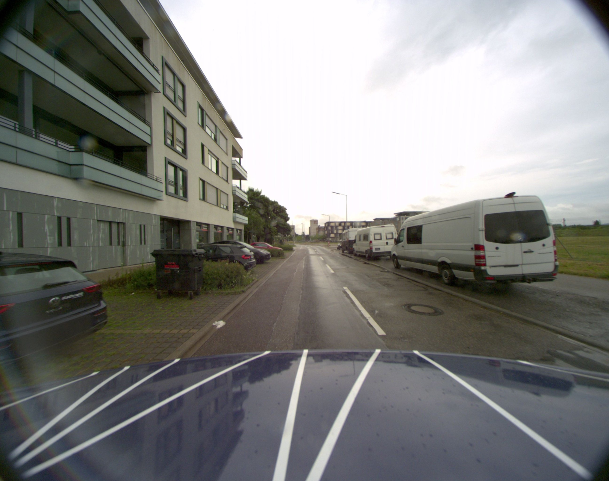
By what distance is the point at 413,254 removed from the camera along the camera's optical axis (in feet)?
29.7

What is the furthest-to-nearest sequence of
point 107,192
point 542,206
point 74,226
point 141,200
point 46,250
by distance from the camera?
point 141,200, point 107,192, point 74,226, point 46,250, point 542,206

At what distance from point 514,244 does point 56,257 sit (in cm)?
1551

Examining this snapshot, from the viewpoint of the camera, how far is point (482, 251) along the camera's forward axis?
17.8 ft

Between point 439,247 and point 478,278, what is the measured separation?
5.84 feet

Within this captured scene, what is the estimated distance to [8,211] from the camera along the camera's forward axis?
7.12 meters

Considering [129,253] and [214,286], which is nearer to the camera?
[214,286]

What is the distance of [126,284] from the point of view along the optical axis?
6614 mm

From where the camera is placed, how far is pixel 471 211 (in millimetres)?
5878

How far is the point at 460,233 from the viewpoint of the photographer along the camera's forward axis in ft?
20.5

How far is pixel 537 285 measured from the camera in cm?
539

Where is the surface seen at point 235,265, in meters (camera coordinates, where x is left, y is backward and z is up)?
(2.73, -8.34, -0.90)

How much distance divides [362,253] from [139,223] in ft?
49.9

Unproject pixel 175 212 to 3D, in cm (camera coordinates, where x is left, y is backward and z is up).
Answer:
(982, -1610, 227)

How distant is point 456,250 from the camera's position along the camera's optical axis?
20.9ft

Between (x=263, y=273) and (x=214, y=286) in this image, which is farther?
(x=263, y=273)

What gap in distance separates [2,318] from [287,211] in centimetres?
6401

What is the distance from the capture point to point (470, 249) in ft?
19.2

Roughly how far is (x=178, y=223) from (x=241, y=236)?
14634 millimetres

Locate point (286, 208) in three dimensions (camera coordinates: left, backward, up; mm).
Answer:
(5805, -65891, 10479)

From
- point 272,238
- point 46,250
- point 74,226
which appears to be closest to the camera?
point 46,250

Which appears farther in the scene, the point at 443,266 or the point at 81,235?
the point at 81,235

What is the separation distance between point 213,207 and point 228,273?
18.0 metres
